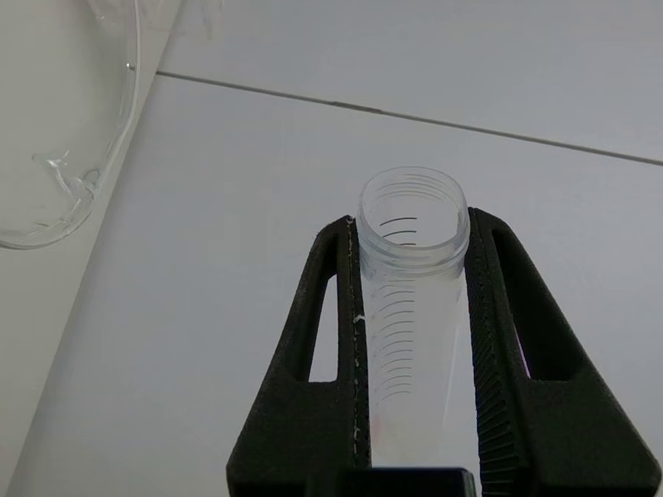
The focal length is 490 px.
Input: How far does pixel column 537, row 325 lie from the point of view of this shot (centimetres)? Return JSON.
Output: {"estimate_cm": 11.9}
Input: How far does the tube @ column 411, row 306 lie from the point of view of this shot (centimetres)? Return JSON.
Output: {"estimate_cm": 16.0}
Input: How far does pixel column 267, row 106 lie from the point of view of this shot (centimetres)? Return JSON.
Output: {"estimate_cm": 42.8}
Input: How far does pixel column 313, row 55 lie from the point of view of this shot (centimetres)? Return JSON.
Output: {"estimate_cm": 45.0}
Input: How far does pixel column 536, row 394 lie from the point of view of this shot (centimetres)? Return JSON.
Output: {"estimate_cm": 9.6}
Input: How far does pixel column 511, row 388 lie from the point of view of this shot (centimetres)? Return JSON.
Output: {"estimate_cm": 9.9}
